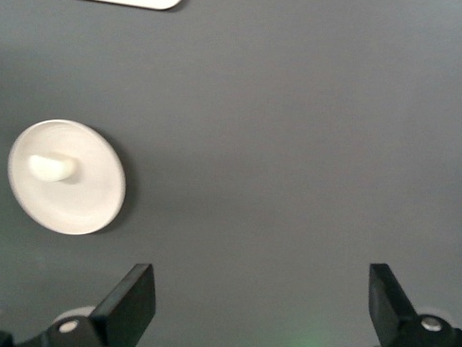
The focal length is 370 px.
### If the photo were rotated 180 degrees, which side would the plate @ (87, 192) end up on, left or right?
right

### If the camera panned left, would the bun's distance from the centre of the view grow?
no

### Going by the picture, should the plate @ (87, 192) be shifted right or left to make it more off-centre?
left

